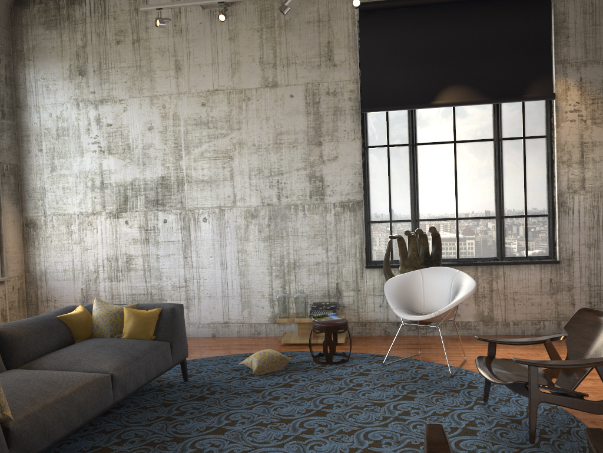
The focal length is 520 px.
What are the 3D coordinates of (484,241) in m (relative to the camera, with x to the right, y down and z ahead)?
(2.48, -0.02, 7.05)

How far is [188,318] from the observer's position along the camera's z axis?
7.62 m

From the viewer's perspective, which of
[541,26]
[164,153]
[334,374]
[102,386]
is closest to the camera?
[102,386]

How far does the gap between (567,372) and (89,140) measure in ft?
22.5

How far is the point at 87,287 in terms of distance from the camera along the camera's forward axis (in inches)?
308

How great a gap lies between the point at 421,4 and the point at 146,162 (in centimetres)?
438

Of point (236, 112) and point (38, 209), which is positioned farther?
point (38, 209)

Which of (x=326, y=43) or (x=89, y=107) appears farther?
(x=89, y=107)

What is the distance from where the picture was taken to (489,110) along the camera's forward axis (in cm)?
698

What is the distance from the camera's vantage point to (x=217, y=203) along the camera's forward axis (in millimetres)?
7480

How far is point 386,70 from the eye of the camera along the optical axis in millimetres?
7044

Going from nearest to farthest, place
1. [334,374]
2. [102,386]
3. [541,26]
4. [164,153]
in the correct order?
[102,386], [334,374], [541,26], [164,153]

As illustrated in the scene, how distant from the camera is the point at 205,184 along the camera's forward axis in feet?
24.6

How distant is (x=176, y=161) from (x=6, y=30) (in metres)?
3.27

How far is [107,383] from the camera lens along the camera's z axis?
3868 mm

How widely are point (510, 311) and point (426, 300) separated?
1.69 m

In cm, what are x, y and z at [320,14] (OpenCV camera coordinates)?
(26, -313, 715)

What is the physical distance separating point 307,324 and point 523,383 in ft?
11.9

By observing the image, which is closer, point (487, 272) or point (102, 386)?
point (102, 386)

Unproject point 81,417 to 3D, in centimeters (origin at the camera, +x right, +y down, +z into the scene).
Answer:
(-149, 118, 354)

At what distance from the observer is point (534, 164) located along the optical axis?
6.92 meters

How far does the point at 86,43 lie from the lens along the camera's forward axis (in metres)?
7.68

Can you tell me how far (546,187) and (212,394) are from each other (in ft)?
16.5
